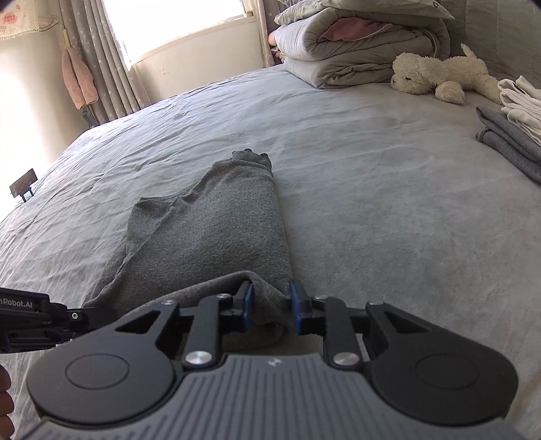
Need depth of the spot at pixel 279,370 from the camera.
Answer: Roughly 5.3 cm
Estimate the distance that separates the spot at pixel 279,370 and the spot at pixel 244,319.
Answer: Roughly 3.9 cm
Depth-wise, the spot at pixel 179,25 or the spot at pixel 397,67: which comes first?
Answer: The spot at pixel 397,67
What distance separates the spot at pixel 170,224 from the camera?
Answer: Roughly 23.8 cm
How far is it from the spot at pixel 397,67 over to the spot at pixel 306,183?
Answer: Roughly 47.0 cm
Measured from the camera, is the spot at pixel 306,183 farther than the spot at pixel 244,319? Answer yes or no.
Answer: Yes
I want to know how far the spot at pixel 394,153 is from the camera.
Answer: Roughly 30.3 cm
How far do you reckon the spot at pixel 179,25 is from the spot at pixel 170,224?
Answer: Roughly 258.6 cm
